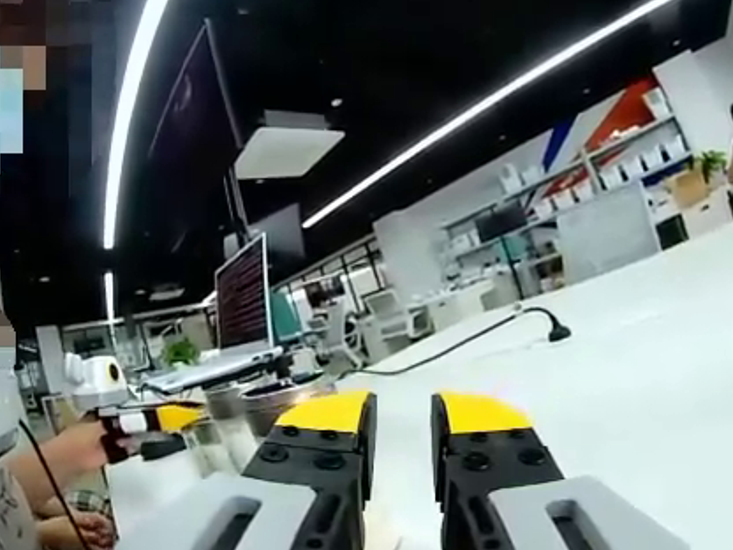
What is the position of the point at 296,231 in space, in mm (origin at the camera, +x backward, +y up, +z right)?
(-2094, 240, -400)

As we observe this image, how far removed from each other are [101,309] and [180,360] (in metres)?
3.64

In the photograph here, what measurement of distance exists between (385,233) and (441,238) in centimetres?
86.6

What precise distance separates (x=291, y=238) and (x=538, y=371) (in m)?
1.82

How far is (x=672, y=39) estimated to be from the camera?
2853 millimetres

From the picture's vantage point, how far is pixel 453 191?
5423 mm

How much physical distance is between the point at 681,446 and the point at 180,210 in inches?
42.25

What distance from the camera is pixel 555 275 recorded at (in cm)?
472.9

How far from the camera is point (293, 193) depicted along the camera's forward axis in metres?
4.88

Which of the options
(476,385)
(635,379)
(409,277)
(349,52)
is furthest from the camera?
(409,277)

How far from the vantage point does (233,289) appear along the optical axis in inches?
35.05

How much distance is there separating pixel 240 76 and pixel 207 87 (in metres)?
2.45

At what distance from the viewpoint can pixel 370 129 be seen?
13.421 feet

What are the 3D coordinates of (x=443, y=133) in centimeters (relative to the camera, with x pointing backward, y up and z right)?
(-390.5, 159.3, 85.3)

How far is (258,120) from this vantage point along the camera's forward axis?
290.0 centimetres

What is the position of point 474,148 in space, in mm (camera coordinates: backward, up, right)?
(-5091, 1848, 1590)

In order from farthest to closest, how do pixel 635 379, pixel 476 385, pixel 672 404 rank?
pixel 476 385, pixel 635 379, pixel 672 404

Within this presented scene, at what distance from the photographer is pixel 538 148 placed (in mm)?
4839

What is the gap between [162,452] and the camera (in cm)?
50.6

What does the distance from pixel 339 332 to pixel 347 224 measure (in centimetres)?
287.0

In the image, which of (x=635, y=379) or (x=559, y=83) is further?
(x=559, y=83)

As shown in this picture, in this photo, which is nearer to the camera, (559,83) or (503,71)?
(503,71)

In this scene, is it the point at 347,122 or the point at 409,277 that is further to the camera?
the point at 409,277
